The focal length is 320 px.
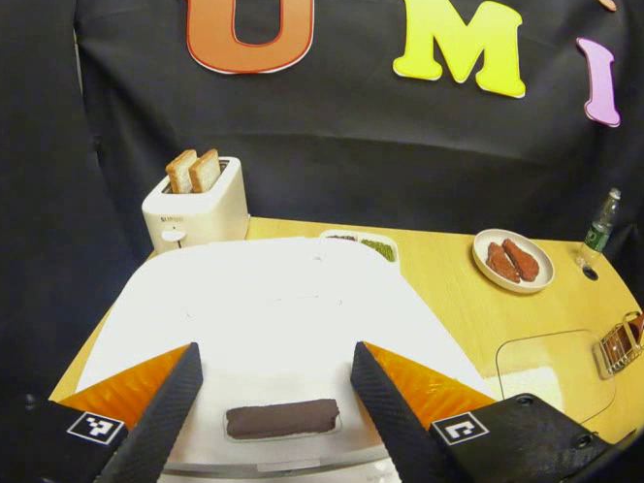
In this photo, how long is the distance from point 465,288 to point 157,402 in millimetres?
505

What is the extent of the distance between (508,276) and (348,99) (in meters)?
0.498

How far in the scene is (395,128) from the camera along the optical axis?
605 mm

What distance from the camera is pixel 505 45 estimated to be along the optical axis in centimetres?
47.2

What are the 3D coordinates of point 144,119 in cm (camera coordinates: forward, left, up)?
(55.9, 39.0, 30.8)

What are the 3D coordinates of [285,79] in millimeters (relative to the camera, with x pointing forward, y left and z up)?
(538, 65, 368)

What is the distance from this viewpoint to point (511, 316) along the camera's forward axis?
1.409 ft

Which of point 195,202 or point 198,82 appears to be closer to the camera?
point 195,202

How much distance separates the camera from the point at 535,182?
659mm

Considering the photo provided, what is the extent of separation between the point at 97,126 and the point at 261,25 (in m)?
0.454

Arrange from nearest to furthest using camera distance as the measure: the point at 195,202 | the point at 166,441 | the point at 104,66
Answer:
1. the point at 166,441
2. the point at 195,202
3. the point at 104,66

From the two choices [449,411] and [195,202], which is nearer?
[449,411]

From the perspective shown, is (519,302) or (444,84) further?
(444,84)

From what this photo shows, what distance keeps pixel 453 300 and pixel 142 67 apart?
0.797m

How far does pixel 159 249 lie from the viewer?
0.413m

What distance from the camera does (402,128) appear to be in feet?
1.984

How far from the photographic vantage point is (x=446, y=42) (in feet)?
1.606

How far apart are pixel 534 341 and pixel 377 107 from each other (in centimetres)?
57.7

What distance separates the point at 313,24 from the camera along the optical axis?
18.66 inches

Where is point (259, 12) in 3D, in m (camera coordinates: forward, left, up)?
(0.451, 0.110, 0.524)

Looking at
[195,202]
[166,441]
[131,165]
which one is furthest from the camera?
[131,165]

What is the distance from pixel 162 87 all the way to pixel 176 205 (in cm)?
37.2

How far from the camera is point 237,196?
1.662ft
